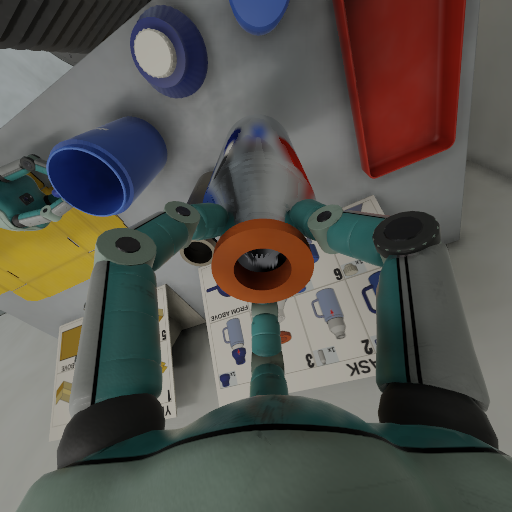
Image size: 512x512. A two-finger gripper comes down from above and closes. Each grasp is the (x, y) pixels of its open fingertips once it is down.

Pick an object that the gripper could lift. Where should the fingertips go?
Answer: [[156, 3], [168, 99]]

